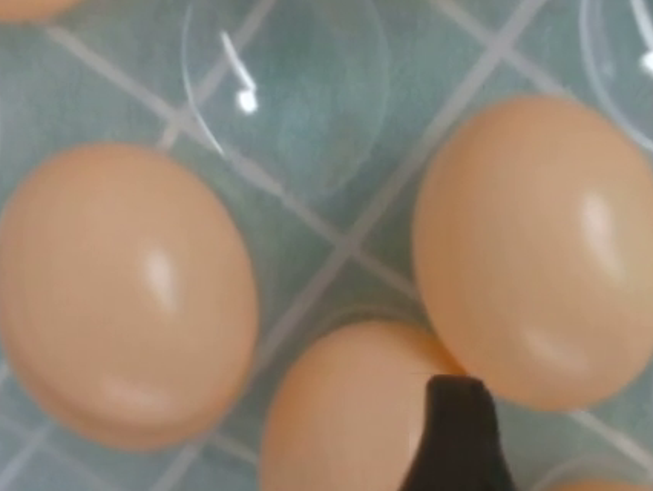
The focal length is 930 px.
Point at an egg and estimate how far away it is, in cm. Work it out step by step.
Position in the image: (123, 296)
Edges: (66, 153), (180, 439)
Size in pixels = √((180 − 66)² + (439 − 153)²) = 308 px
Real size ≈ 5.0 cm
Depth = focal length × real size / size in pixels = 930 × 5.0 / 308 = 15.1 cm
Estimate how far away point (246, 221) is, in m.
0.180
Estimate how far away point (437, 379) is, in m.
0.114
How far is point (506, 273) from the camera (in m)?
0.142
